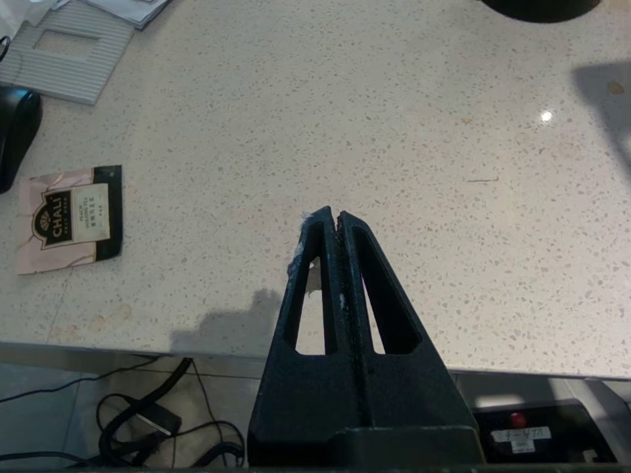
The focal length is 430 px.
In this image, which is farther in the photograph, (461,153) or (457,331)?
(461,153)

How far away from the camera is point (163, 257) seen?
35.9cm

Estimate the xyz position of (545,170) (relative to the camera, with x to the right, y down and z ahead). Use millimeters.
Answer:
(194, -56, 369)

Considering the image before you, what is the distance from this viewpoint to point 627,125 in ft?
1.25

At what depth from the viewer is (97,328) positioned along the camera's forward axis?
34.2 cm

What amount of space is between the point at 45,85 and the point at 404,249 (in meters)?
0.40

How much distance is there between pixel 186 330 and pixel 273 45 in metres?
0.29

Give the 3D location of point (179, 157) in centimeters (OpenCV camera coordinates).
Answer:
(-12.6, -7.3, 39.1)

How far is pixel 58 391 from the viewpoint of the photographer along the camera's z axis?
1.18 meters

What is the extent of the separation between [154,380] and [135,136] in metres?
0.97

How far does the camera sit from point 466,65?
16.21 inches

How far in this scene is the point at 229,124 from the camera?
15.80 inches

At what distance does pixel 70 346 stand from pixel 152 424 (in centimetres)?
91.2

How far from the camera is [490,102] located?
0.40 m

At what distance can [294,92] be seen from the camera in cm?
41.0

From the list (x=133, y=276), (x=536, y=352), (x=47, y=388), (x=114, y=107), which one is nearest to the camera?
(x=536, y=352)

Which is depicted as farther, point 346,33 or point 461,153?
point 346,33

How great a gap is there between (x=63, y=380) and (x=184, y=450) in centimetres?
42.1

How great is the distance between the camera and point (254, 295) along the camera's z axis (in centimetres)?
34.3

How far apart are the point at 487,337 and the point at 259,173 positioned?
9.05 inches

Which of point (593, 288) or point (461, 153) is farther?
point (461, 153)

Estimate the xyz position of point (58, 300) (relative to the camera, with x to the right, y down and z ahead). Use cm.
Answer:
(-22.0, 5.5, 35.2)

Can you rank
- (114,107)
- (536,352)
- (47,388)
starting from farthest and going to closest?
(47,388) > (114,107) > (536,352)
